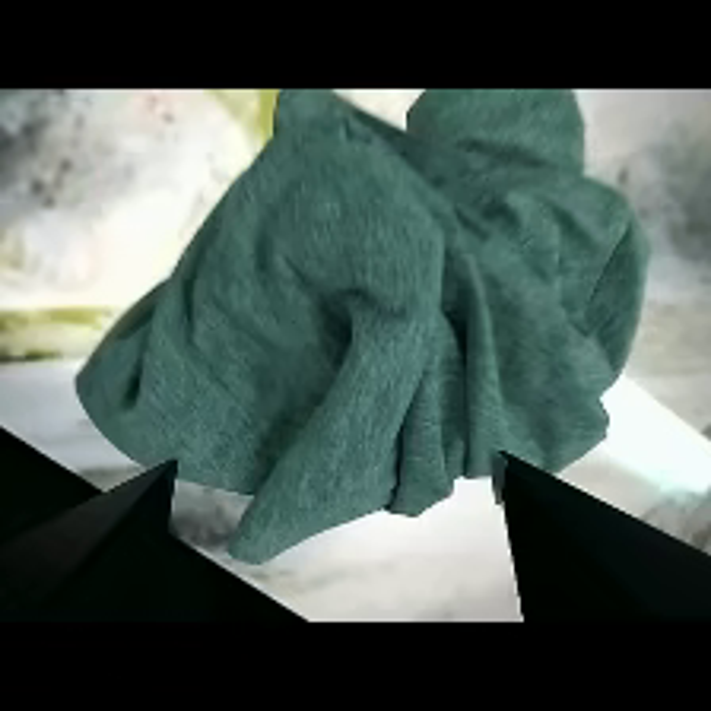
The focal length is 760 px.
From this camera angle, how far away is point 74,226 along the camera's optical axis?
320mm

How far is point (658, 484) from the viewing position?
1.235ft

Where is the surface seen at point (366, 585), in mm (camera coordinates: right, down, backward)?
(17, 103, -358)

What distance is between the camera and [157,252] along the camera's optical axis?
0.324 m

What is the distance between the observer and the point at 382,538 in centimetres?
35.8

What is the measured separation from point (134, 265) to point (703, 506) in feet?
0.978

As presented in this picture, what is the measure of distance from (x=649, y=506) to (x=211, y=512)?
0.702ft

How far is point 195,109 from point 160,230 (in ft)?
0.173

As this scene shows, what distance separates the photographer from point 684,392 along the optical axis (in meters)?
0.374

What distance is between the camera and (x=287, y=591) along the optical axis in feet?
1.159

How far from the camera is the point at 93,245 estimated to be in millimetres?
322

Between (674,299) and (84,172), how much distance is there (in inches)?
10.97

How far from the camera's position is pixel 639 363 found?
368mm

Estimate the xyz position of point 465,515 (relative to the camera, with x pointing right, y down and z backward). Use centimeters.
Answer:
(6.4, 7.1, -36.3)

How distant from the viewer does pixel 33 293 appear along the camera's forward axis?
0.321 metres

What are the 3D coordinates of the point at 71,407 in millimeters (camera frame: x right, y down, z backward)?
(-112, 17, -328)

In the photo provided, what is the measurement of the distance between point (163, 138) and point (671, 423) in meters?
0.274

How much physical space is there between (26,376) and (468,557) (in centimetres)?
21.7
